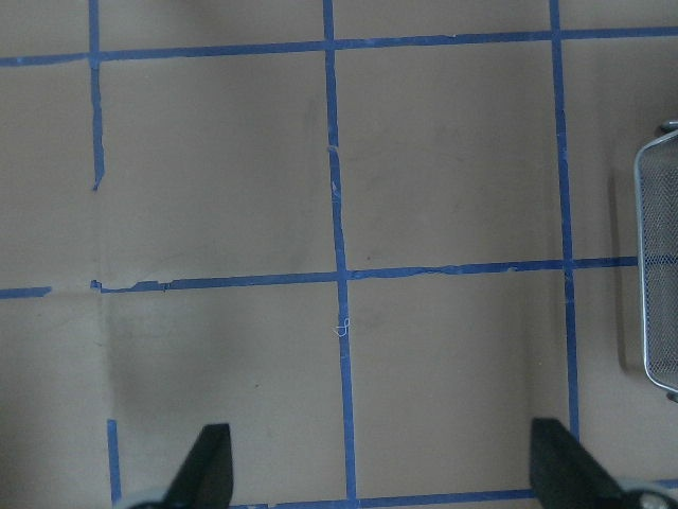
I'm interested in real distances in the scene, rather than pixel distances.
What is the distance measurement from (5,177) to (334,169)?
13.36 inches

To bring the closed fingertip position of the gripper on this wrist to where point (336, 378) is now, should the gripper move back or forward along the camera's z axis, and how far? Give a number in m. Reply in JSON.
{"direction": "forward", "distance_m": 0.352}

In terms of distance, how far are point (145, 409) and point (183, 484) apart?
447 millimetres

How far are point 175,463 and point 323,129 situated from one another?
38.1cm

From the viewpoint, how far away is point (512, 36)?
0.508 meters

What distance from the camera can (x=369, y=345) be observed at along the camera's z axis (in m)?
0.512

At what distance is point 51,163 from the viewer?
503mm

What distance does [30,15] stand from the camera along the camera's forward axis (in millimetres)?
502

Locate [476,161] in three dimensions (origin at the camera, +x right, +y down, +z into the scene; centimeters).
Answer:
(13.7, -9.4, 51.0)

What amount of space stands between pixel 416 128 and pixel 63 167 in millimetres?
368

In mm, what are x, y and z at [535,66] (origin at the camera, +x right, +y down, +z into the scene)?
(198, -193, 509)

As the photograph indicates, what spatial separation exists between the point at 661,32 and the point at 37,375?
2.444ft

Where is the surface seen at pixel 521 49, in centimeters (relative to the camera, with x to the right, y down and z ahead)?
(18.4, -21.0, 50.8)

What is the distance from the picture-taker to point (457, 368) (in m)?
0.514

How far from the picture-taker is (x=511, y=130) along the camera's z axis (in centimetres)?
51.0

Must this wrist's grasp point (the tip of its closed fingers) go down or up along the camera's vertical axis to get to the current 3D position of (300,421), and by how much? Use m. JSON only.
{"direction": "down", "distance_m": 0.118}

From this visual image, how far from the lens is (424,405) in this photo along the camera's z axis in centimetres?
51.4

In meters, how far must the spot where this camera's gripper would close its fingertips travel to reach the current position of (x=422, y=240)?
0.365

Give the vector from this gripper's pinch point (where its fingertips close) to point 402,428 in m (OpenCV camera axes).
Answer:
(0.049, 0.126, 0.354)

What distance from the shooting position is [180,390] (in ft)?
1.672

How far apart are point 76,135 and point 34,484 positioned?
367 millimetres

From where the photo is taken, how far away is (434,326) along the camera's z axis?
513 millimetres
